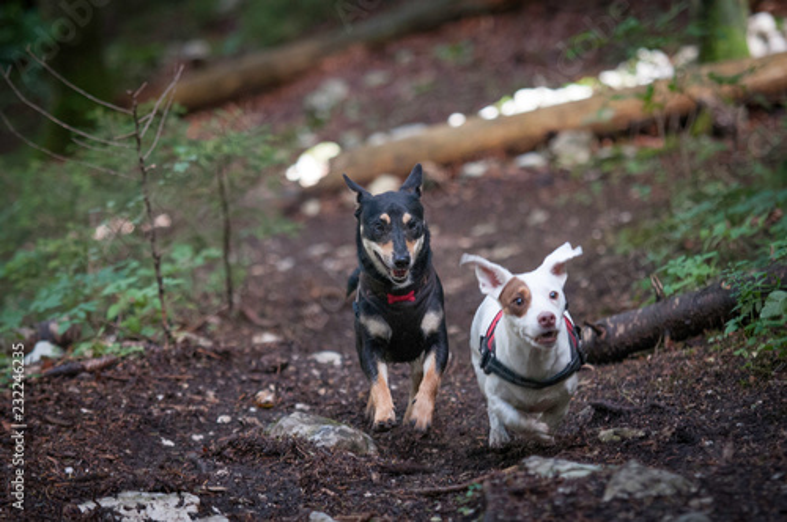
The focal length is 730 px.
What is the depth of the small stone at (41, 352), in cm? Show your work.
Edges: (23, 362), (64, 351)
Real size ≈ 36.0 cm
Apparent size = √((64 − 23)² + (362 − 351)²) = 42 px
Distance from the camera = focal length × real size ÷ apparent size = 730 × 36.0 ÷ 42 = 625.7 cm
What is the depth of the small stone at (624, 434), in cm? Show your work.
Edges: (597, 435), (646, 433)
Real size ≈ 26.1 cm
Apparent size = √((646 − 597)² + (435 − 433)²) = 49 px
Distance from the camera = focal length × real size ÷ apparent size = 730 × 26.1 ÷ 49 = 388.8 cm
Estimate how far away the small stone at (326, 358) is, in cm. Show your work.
Edges: (311, 355), (342, 362)
Real size ≈ 28.9 cm
Apparent size = √((342 − 311)² + (362 − 355)²) = 32 px
Distance from the camera = focal length × real size ÷ apparent size = 730 × 28.9 ÷ 32 = 659.3 cm
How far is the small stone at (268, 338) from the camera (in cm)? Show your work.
Edges: (251, 339), (281, 337)
Real size ≈ 29.9 cm
Apparent size = √((281 − 251)² + (339 − 337)²) = 30 px
Distance from the camera = focal length × real size ÷ apparent size = 730 × 29.9 ÷ 30 = 727.6 cm
